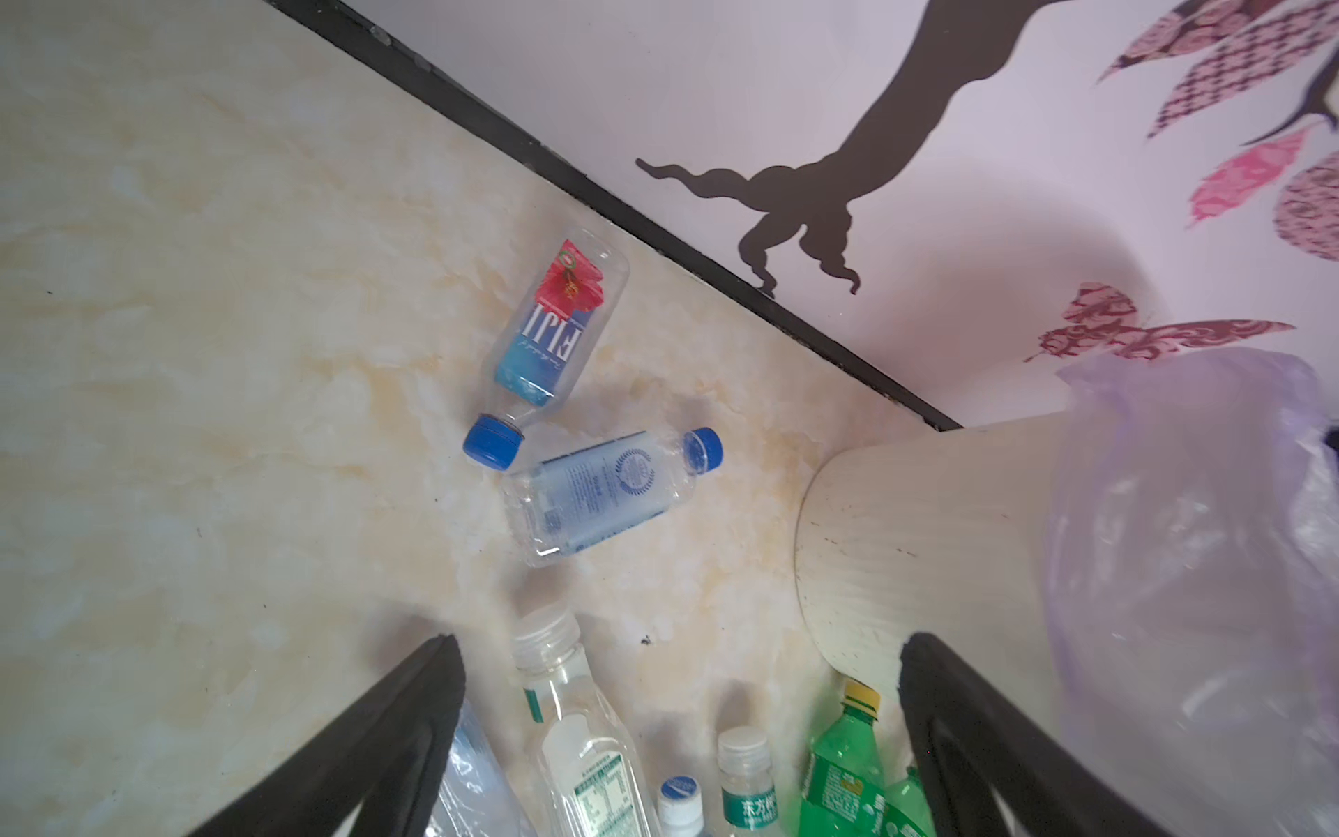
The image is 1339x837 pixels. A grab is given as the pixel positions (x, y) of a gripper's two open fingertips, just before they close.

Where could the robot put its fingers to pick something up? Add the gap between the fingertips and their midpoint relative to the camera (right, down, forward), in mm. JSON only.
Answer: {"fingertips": [[515, 280], [596, 345]], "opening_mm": 69, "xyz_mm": [-85, -56, 331]}

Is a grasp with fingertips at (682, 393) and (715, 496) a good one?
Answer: No

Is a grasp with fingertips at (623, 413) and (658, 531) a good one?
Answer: Yes

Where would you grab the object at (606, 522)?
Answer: [[607, 424], [637, 533]]

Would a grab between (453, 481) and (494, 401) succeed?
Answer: Yes

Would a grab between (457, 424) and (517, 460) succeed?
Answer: No

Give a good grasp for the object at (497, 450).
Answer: [[449, 485], [499, 397]]

